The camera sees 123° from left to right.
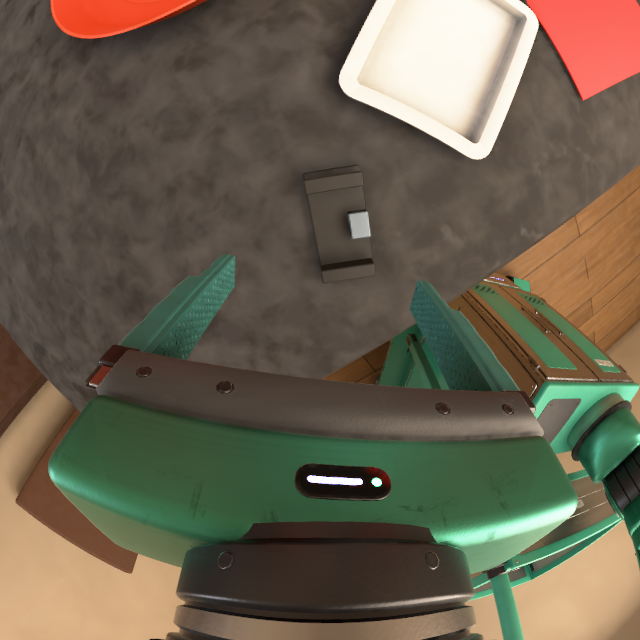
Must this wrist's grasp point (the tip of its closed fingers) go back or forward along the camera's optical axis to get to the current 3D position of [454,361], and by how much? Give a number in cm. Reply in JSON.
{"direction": "back", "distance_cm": 7.0}

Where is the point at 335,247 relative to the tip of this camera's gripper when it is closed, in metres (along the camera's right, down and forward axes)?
(0.014, -0.056, 0.124)

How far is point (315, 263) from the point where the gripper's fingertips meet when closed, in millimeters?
150

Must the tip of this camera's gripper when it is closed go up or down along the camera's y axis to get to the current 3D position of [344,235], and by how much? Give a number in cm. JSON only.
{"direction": "up", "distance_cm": 6.8}

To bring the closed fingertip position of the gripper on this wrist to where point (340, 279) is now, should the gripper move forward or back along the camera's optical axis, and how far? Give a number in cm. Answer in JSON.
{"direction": "forward", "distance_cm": 12.0}

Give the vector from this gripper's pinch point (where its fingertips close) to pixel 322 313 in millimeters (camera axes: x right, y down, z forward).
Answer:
(-1, 18, 177)

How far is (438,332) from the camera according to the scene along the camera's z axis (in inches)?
6.31

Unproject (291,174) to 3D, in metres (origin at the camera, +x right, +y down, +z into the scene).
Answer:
(-0.031, -0.160, 0.300)

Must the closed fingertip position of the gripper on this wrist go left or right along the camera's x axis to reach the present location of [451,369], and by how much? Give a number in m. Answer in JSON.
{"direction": "right", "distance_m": 0.062}

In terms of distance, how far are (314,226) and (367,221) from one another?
0.059m

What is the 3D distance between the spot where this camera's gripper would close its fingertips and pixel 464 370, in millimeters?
114

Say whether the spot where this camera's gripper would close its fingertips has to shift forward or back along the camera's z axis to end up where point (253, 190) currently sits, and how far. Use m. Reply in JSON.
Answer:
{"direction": "forward", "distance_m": 0.102}

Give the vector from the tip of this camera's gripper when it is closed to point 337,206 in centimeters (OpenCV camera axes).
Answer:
(1.5, -9.7, 10.1)

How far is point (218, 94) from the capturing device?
251mm

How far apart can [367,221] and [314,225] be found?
0.059 metres

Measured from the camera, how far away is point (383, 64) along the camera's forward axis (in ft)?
0.758

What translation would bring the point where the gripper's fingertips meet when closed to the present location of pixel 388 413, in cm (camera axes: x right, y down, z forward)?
(1.3, 5.0, -13.5)

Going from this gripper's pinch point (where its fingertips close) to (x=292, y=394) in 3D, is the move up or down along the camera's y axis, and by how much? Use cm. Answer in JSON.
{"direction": "down", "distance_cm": 4.5}

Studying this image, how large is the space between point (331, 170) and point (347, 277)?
119 mm

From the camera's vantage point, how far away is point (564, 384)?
384 millimetres
